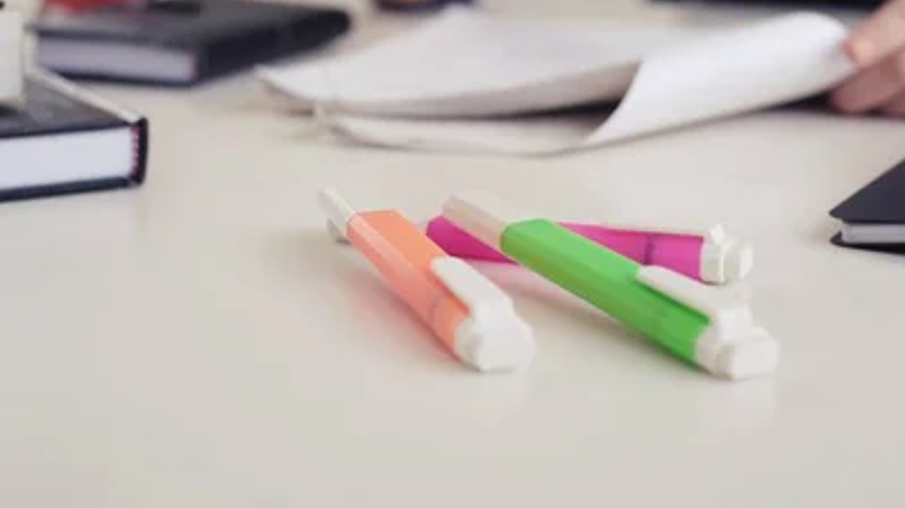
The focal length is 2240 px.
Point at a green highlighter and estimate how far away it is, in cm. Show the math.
Pixel: (629, 291)
Opposite edges: (445, 202), (776, 361)
Size in pixels = √((776 - 445)² + (361 - 202)²) = 367 px
Physical size ≈ 11.7 cm
Depth = focal length × physical size / size in pixels = 2240 × 11.7 / 367 = 71.4 cm
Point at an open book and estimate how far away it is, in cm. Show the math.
Pixel: (559, 80)
Opposite edges: (273, 89), (844, 62)
Size in pixels = √((844 - 273)² + (89 - 62)²) = 572 px
Physical size ≈ 25.6 cm
Depth = focal length × physical size / size in pixels = 2240 × 25.6 / 572 = 100.3 cm
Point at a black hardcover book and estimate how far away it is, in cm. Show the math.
Pixel: (182, 37)
Opposite edges: (35, 48), (350, 23)
Size in pixels = √((350 - 35)² + (48 - 23)²) = 316 px
Physical size ≈ 15.6 cm
Depth = focal length × physical size / size in pixels = 2240 × 15.6 / 316 = 110.6 cm
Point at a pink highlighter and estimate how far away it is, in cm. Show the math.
Pixel: (631, 246)
Opposite edges: (427, 234), (751, 257)
Size in pixels = √((751 - 427)² + (257 - 234)²) = 325 px
Physical size ≈ 11.1 cm
Depth = focal length × physical size / size in pixels = 2240 × 11.1 / 325 = 76.5 cm
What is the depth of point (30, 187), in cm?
85.5
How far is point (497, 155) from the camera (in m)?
0.94
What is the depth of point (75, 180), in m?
0.86
